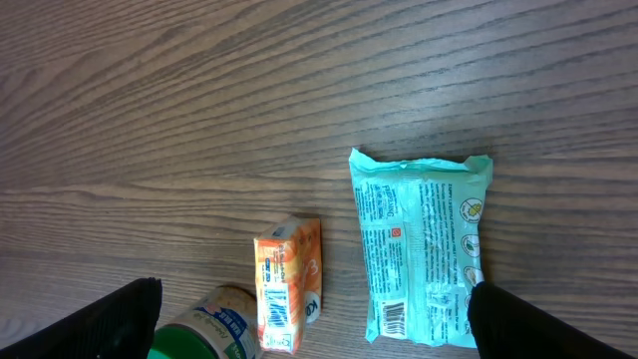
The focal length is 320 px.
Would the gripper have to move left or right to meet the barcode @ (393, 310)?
Right
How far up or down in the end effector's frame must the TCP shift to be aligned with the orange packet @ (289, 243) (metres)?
0.04 meters down
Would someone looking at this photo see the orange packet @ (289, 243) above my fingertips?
Yes
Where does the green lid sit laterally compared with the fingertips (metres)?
0.08 meters to the left
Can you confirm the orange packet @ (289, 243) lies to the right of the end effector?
No
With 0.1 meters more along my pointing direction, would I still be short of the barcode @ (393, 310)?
No
